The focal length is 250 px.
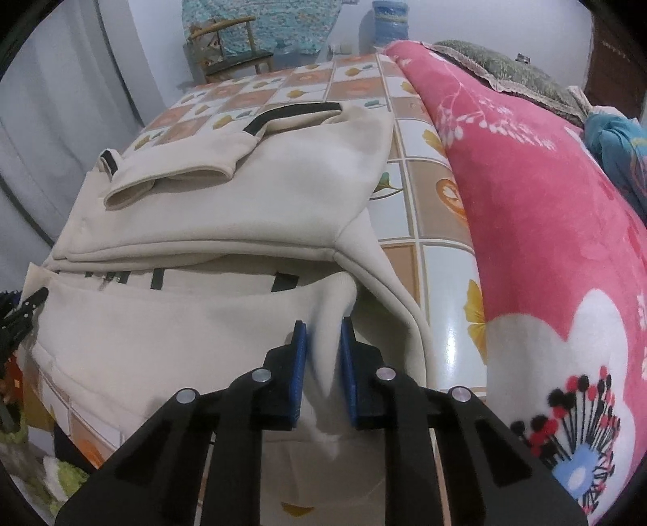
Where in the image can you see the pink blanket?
(546,211)

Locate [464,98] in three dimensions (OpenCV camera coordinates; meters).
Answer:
(0.200, -0.236, 0.246)

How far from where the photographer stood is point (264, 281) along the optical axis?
161mm

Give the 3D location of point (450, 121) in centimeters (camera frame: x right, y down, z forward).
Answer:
(15.7, -17.7, 23.4)

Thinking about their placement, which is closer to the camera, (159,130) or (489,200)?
(489,200)

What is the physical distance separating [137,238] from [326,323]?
0.171 metres

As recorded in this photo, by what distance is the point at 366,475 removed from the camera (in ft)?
0.274

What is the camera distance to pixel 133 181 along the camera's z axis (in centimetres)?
20.7

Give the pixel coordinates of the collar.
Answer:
[299, 113]

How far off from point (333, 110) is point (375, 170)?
122 millimetres

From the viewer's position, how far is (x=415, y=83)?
32.5 centimetres

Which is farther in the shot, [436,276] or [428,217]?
[428,217]

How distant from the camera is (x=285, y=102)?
0.340 meters

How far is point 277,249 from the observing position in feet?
0.473

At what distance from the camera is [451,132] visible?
228mm

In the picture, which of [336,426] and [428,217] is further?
[428,217]

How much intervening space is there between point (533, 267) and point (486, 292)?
39mm

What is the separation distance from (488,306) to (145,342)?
23.8 centimetres

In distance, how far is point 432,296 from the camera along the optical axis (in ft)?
0.439
